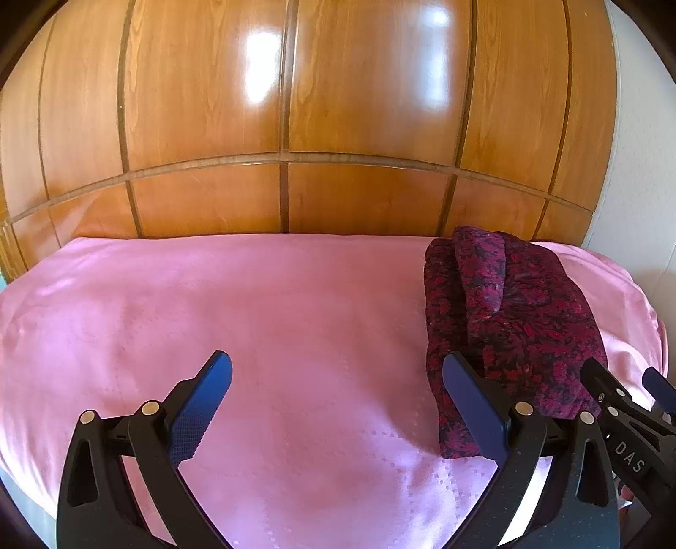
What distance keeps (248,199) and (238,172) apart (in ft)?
0.219

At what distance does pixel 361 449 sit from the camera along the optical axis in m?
0.189

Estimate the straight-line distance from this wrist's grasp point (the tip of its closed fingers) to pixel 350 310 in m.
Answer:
0.199

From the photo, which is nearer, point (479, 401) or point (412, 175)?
point (479, 401)

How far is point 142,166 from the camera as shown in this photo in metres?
0.448

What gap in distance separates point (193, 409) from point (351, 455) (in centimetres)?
16.4

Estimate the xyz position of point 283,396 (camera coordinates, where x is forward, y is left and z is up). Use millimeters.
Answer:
(226, 51, -112)

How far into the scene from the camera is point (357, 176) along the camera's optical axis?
55.4cm

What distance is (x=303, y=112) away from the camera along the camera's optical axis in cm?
45.3

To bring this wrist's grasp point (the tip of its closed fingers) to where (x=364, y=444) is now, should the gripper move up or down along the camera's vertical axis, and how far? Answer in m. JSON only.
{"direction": "down", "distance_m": 0.109}

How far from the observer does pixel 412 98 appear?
0.452 metres

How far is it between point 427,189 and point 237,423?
2.004 ft

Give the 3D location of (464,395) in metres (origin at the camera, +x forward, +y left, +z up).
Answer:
(0.085, -0.048, -0.045)

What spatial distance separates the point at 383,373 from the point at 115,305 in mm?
381

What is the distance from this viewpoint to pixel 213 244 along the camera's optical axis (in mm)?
447

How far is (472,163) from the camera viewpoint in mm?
558

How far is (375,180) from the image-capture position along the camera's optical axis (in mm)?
564

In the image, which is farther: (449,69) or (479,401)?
(449,69)

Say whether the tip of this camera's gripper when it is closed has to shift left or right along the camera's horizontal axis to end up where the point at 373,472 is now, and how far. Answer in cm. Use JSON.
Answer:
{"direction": "right", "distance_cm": 3.0}

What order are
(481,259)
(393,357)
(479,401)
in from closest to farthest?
(479,401), (481,259), (393,357)

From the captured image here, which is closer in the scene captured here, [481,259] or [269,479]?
[269,479]

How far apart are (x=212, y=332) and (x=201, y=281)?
110 millimetres

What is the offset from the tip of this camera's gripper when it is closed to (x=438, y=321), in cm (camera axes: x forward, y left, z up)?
(8.9, -9.0, -0.4)

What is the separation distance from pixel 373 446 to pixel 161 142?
66.5 cm

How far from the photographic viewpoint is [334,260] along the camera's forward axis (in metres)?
0.418

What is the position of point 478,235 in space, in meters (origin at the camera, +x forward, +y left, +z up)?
(0.228, -0.137, 0.042)

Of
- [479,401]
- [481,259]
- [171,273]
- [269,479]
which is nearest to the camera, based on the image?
[479,401]
